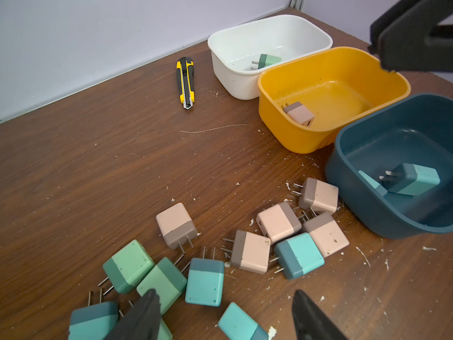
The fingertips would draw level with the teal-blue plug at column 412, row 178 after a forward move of 17 centimetres.
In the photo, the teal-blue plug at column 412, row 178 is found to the right of the gripper.
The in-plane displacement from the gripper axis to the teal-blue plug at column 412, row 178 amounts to 26 centimetres to the right and 2 centimetres down.
